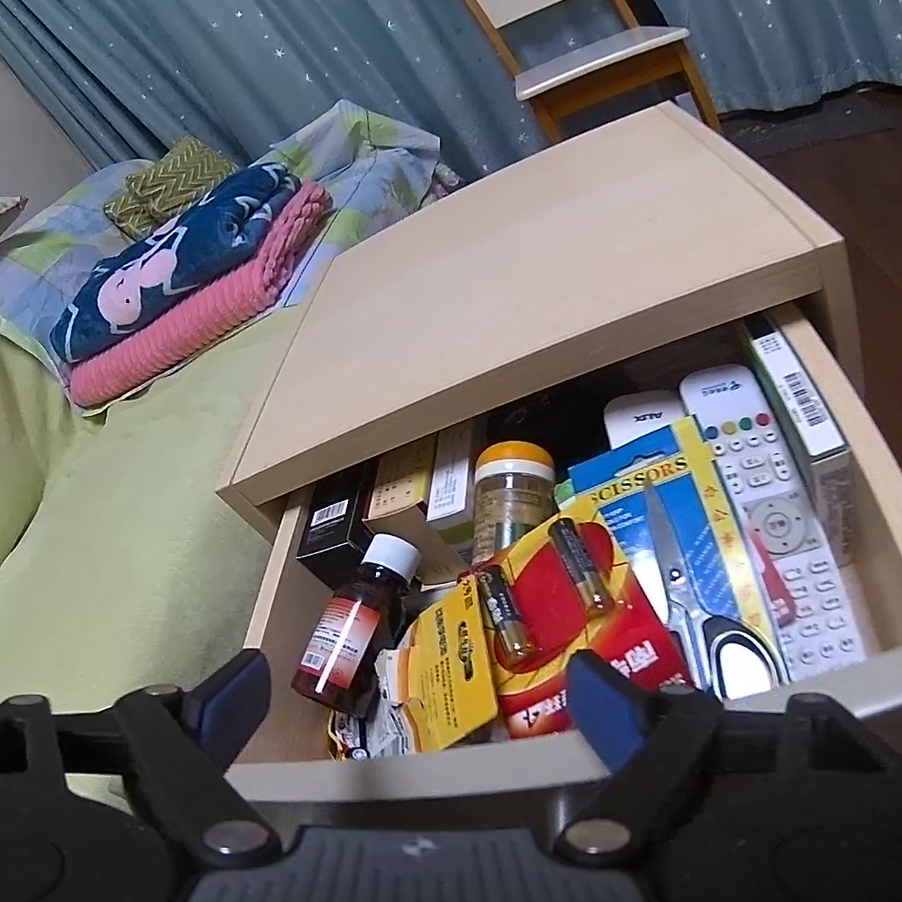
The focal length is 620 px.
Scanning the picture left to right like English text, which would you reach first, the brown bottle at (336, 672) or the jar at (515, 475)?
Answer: the brown bottle
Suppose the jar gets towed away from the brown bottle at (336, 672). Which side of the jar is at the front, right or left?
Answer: right
